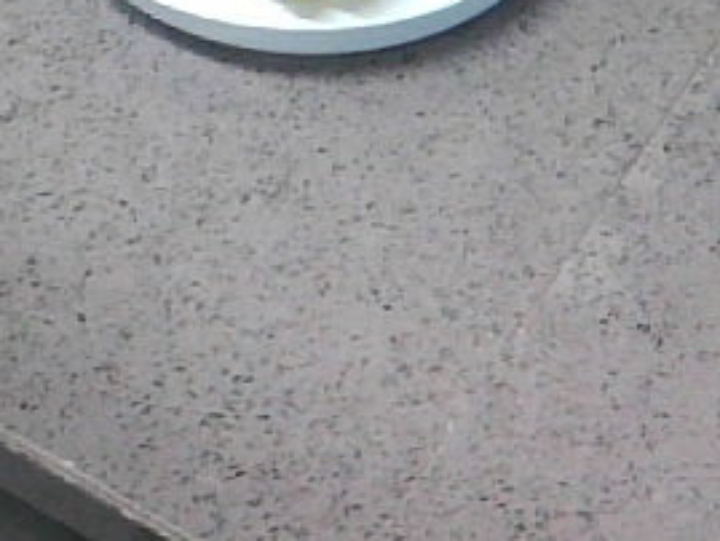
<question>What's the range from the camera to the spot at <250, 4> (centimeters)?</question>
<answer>Close to 42.5 cm.</answer>
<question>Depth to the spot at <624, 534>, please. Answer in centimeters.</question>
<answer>The depth is 31.8 cm.</answer>
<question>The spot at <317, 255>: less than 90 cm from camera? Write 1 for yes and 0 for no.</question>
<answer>1</answer>
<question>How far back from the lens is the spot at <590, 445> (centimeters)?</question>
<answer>It's roughly 33.3 cm from the lens.</answer>
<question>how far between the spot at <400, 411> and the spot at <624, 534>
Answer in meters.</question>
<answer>Looks like 0.066 m.</answer>
